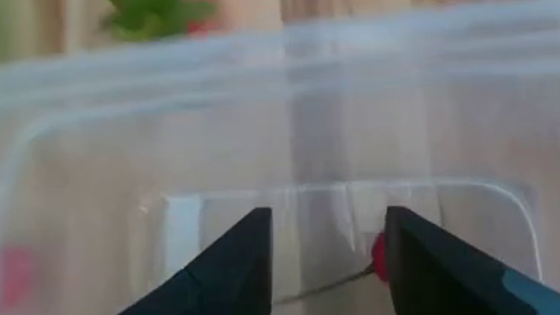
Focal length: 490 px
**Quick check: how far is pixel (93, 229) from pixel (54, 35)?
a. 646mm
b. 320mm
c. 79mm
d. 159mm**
c

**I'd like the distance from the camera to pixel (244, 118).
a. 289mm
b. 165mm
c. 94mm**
b

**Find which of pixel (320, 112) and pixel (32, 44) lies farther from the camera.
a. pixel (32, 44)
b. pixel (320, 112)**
a

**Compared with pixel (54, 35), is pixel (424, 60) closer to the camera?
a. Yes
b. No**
a

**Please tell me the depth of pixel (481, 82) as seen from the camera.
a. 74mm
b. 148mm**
b

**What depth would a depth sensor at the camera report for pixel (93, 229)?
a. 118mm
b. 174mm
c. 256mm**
b

